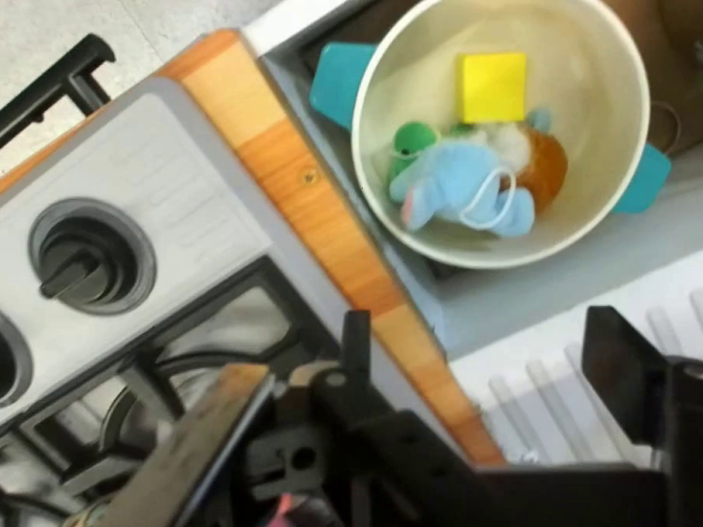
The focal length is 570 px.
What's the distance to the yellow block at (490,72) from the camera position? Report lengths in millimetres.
Looks like 255 millimetres.

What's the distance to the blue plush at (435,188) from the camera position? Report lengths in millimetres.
Looks like 233 millimetres.

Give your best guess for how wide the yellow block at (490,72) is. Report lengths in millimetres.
Something like 30 millimetres.

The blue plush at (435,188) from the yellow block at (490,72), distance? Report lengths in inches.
~2.6 inches

